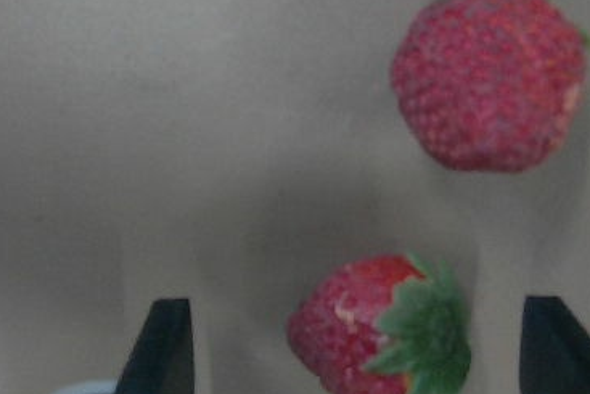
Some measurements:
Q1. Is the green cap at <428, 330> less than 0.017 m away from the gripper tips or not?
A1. no

